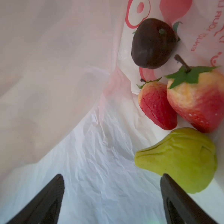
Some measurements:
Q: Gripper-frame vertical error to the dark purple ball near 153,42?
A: Move 8.6 centimetres up.
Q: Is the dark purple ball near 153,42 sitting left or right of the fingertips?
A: Right, that's it.
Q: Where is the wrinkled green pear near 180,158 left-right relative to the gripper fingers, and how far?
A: I'd say 6.7 centimetres to the right.
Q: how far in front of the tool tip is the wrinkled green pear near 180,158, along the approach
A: 2.4 centimetres ahead.
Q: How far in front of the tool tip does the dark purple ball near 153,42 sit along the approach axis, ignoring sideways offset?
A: I'd say 12.4 centimetres.
